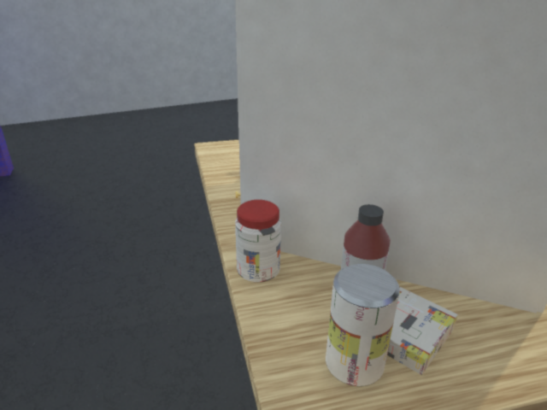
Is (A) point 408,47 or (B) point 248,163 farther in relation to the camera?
(B) point 248,163

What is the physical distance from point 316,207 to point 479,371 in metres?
0.283

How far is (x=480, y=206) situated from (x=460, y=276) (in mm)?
110

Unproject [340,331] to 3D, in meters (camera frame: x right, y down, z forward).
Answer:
(0.069, 0.130, 0.468)

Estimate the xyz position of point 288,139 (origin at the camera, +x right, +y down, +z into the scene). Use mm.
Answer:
(20, -87, 612)

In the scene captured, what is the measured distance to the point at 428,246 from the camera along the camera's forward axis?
0.611 meters

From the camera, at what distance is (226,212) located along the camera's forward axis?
0.807 m

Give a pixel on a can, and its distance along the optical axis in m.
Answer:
(361,324), 0.448 m

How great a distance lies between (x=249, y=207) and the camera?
24.24 inches

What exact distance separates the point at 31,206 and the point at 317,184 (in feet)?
6.396

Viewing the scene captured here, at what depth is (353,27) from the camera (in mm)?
515

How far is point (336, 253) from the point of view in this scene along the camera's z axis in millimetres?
672

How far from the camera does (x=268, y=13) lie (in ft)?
1.779

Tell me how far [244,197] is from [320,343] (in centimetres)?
24.8

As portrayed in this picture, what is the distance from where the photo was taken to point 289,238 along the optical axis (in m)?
0.691

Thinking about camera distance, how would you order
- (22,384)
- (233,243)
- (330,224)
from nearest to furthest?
(330,224), (233,243), (22,384)

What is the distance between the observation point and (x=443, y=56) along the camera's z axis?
49.6 centimetres

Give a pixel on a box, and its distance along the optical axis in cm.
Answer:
(419, 330), 53.4 cm

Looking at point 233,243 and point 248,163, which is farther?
point 233,243
